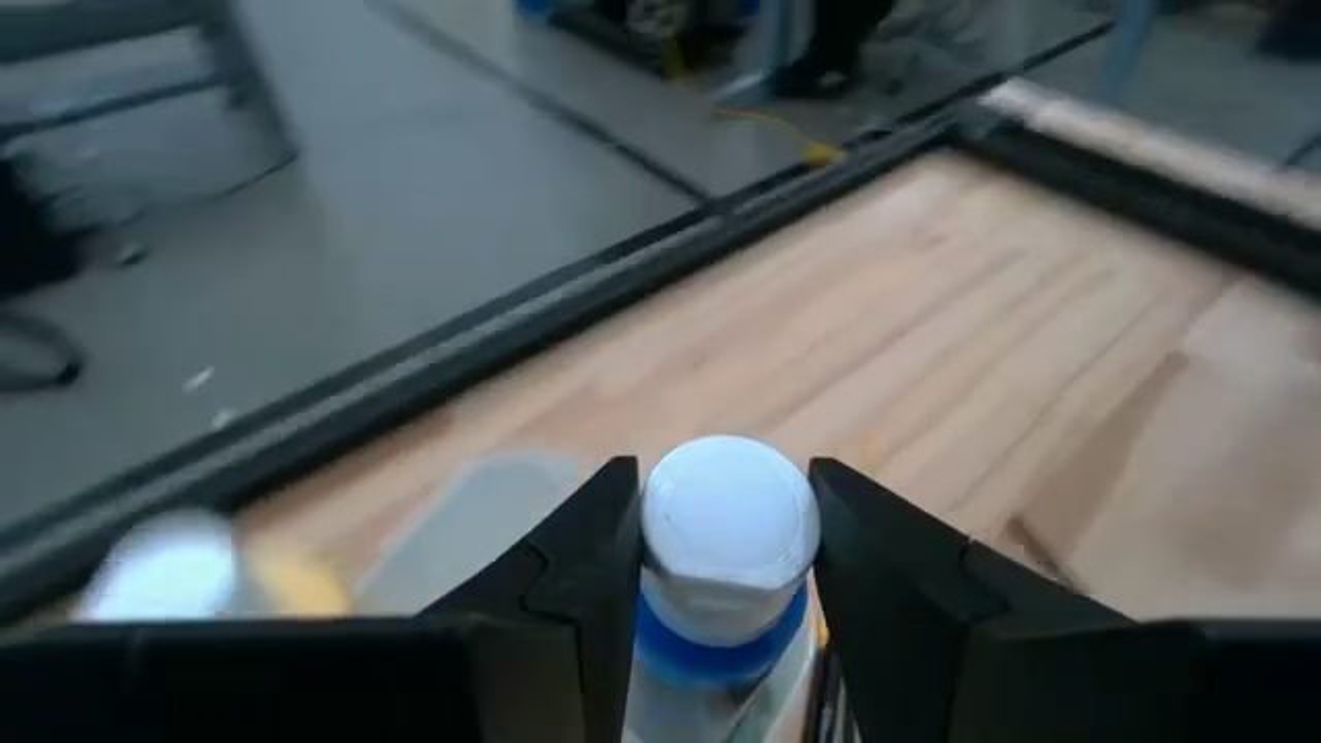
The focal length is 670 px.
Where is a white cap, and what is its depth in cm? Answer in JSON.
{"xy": [731, 523], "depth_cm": 9.7}
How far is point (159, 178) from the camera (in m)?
2.204
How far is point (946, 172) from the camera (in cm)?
57.0
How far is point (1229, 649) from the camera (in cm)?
3.4
